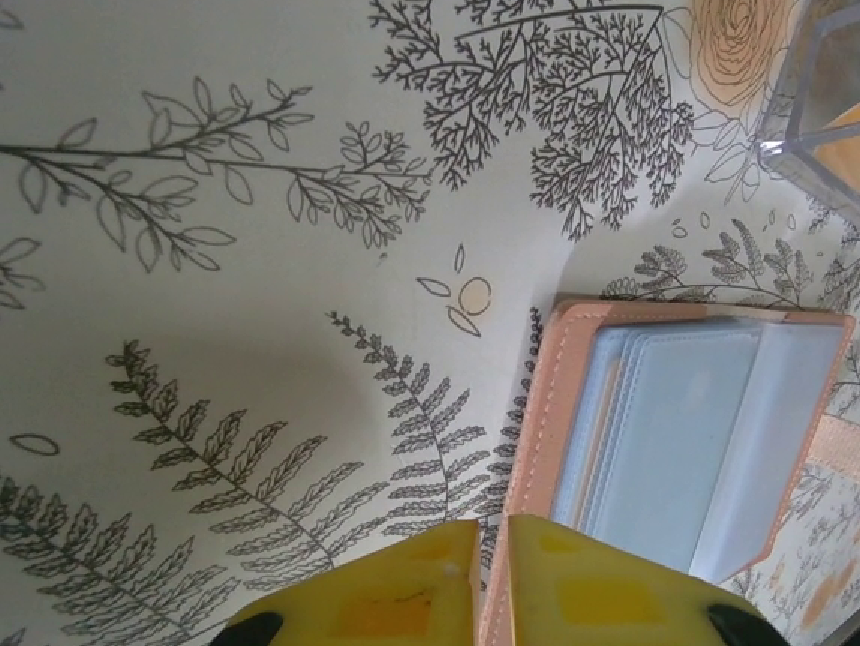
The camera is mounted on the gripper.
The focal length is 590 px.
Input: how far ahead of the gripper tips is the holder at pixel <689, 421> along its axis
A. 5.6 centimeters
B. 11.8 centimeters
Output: A
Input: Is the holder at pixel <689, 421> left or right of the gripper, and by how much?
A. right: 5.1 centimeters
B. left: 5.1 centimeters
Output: A
